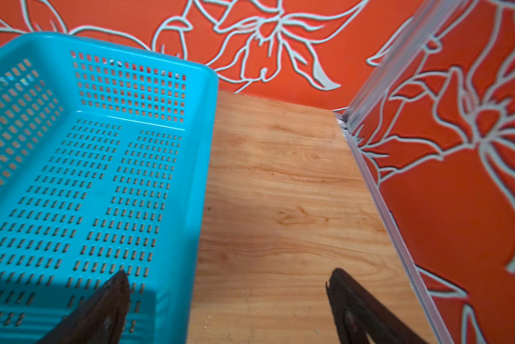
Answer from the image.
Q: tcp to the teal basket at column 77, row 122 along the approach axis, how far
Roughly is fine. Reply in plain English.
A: The forward offset of the teal basket at column 77, row 122 from the gripper's fingertips along the tool axis is 266 mm.
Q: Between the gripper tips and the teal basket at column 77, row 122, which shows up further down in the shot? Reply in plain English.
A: In the shot, the gripper tips appear further down.
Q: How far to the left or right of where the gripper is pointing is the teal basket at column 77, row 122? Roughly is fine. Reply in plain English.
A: The sideways correction needed to align the end effector with the teal basket at column 77, row 122 is 242 mm left.
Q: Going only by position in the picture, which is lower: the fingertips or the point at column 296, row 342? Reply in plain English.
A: In the picture, the point at column 296, row 342 appears lower than the fingertips.
